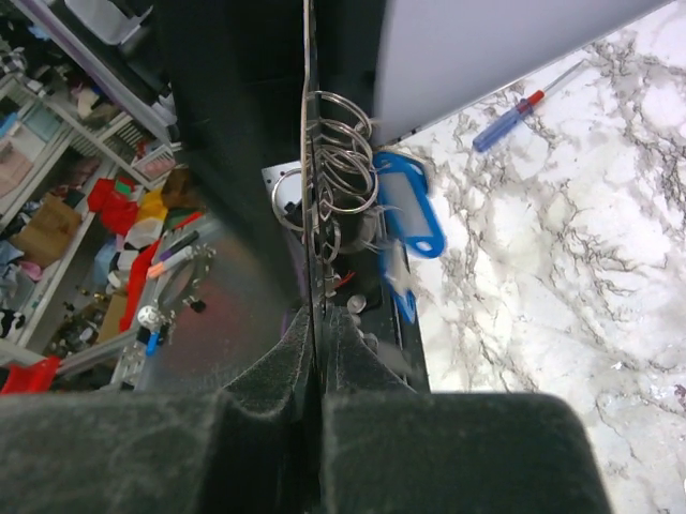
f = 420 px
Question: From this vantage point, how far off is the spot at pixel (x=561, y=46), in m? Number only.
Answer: 0.69

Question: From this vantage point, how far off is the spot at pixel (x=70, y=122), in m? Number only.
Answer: 2.26

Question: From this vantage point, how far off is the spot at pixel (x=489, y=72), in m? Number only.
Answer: 0.72

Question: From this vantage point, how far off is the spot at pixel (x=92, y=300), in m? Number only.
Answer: 2.18

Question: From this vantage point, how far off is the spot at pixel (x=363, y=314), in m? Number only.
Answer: 0.56

